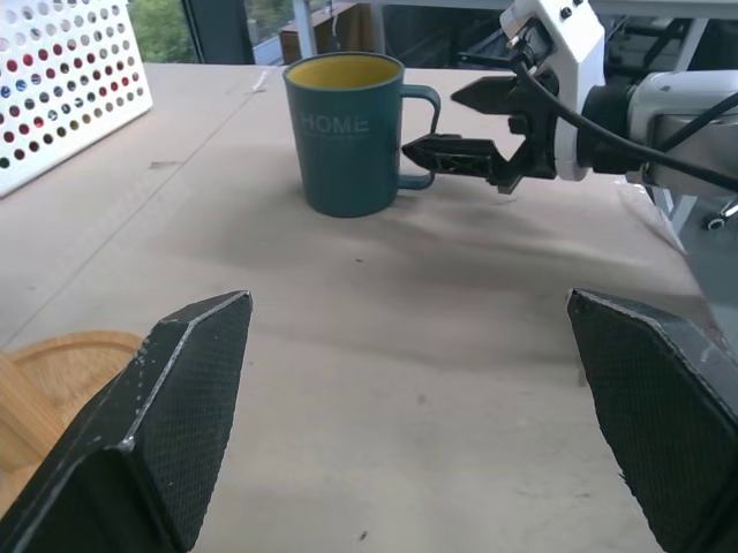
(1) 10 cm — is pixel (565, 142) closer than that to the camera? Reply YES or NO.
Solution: NO
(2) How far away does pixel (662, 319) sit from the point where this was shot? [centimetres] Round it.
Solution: Maybe 7 cm.
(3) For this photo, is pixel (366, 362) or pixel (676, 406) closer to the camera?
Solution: Pixel (676, 406).
